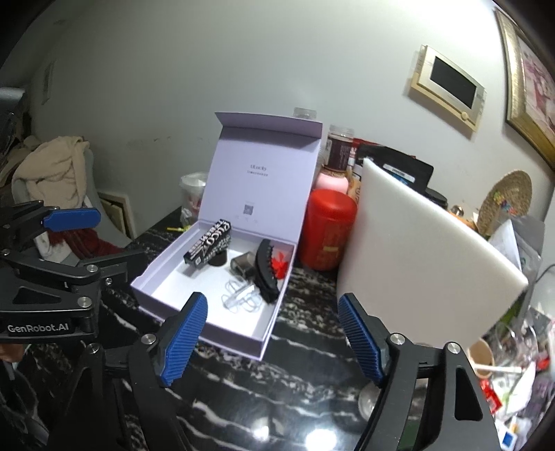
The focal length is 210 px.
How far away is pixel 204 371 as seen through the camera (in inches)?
9.53

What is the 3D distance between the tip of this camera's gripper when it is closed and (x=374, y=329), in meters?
0.07

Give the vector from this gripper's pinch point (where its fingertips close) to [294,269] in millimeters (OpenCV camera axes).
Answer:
(43, 33, 318)

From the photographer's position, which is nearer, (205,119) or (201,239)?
(201,239)

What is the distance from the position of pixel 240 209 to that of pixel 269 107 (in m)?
0.32

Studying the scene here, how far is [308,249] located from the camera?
0.43 m

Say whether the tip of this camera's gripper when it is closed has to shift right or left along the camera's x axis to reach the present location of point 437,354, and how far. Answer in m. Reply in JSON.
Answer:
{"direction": "right", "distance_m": 0.068}

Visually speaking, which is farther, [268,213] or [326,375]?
[268,213]

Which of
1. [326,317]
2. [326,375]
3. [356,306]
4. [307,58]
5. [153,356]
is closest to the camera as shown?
[153,356]

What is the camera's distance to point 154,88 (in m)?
0.55

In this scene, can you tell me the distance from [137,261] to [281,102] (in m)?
0.55

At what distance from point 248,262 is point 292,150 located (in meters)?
0.24

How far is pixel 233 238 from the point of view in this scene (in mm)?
452

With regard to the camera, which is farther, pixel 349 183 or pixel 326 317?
pixel 349 183

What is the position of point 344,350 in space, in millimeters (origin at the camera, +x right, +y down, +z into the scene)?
(114, 181, 294)

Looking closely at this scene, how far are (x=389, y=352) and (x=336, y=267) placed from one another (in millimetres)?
409

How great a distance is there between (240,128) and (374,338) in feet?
1.54

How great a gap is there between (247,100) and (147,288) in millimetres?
540

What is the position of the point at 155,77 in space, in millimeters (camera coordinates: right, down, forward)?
(-428, -581, 526)

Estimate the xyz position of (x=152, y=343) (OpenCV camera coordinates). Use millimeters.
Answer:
(-49, 43, 68)

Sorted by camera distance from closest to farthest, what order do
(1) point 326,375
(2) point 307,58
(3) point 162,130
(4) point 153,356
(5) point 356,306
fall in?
(4) point 153,356 → (5) point 356,306 → (1) point 326,375 → (2) point 307,58 → (3) point 162,130

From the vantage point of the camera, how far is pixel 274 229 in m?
0.43

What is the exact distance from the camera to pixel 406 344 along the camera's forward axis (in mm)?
66

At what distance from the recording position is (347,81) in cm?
42.3

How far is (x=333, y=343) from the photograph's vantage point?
304mm

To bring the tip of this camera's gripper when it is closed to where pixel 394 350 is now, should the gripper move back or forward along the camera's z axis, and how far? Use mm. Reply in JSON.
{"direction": "back", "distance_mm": 64}

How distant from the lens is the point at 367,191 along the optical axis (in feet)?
1.03
